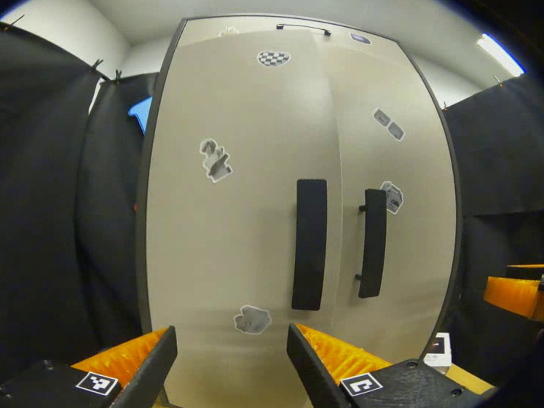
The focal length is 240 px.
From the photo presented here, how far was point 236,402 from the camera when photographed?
219 mm

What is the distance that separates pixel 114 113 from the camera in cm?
83.9

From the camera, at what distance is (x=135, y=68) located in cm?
92.1

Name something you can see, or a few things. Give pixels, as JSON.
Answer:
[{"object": "pale shoe cabinet", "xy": [298, 216]}]

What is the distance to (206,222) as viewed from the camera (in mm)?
260

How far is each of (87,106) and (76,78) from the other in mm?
187

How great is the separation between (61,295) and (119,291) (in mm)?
243

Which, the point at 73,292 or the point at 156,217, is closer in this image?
the point at 156,217

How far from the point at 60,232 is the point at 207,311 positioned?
28.80 inches

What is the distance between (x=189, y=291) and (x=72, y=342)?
77.2cm

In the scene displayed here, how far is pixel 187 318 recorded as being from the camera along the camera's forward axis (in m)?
0.240

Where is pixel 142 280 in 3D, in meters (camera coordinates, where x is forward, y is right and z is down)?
(0.252, -0.166, 0.110)

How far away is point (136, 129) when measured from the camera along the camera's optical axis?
0.892m

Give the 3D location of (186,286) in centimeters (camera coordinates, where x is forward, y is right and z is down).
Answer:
(24.9, -10.1, 11.2)

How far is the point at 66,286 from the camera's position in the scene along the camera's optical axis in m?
0.527

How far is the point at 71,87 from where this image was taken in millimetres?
590

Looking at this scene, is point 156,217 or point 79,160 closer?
point 156,217

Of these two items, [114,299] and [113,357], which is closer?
[113,357]
